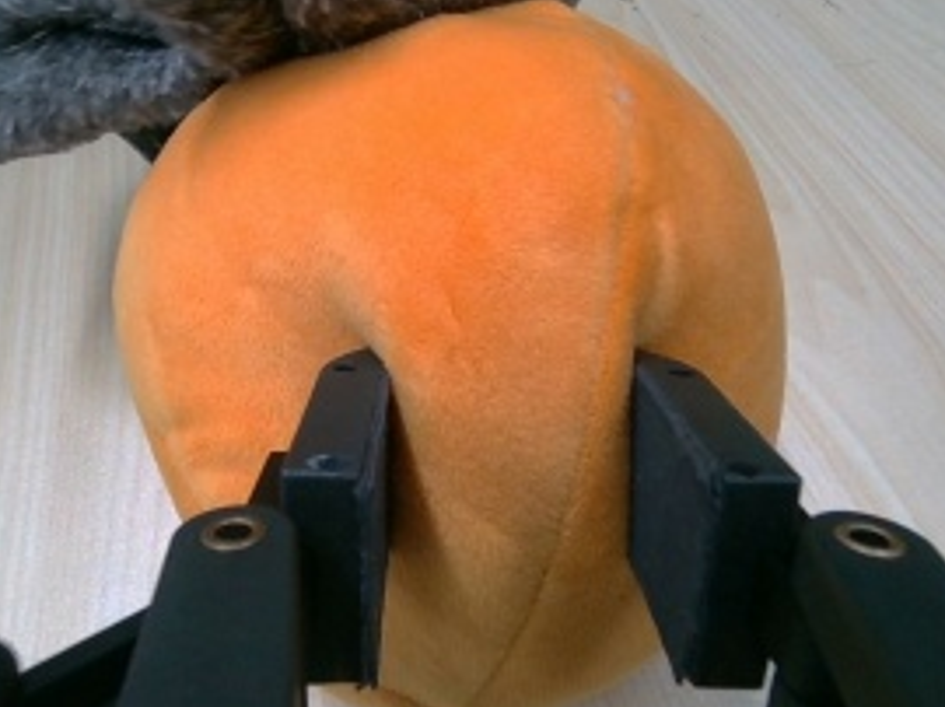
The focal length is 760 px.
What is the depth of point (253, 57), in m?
0.12
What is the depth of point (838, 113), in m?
0.27
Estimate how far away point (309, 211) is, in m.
0.10
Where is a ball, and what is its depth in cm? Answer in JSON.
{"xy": [442, 285], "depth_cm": 8.8}
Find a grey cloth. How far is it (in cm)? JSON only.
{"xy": [218, 5], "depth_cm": 12.7}
